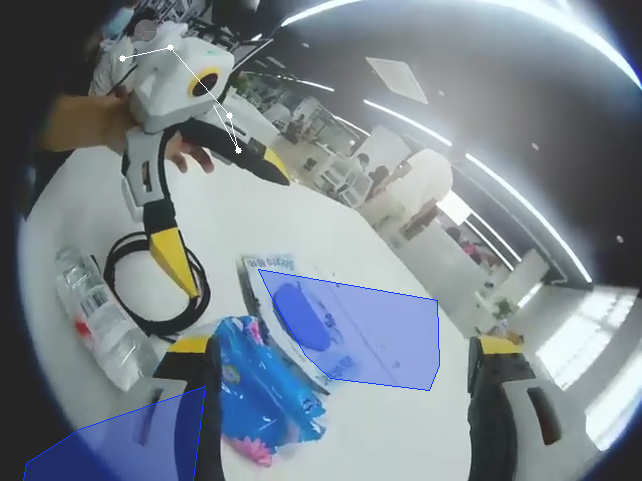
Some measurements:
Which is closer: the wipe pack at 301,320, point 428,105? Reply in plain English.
Closer: the wipe pack at 301,320
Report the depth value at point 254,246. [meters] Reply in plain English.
Approximately 0.35 meters.
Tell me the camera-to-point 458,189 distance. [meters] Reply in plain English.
4.22 meters from the camera.
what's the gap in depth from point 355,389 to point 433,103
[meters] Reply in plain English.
Looks like 2.49 meters.
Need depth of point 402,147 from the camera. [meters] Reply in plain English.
I'd say 4.32 meters.
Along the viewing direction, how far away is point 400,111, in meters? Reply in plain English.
Looks like 3.78 meters.
